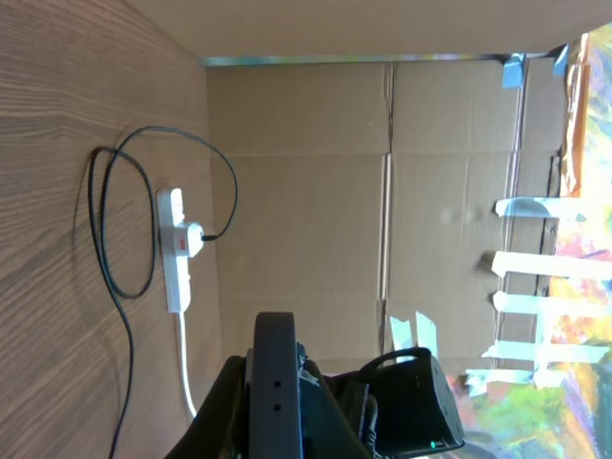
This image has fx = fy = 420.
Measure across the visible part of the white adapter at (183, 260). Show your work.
Actual span: about 19.9 cm
Edge pixels: (177, 189), (188, 304)
Apparent span = sqrt((188 - 177)^2 + (304 - 189)^2) = 116 px
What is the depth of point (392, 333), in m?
1.103
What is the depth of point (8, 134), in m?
0.315
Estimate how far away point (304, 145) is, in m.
0.998
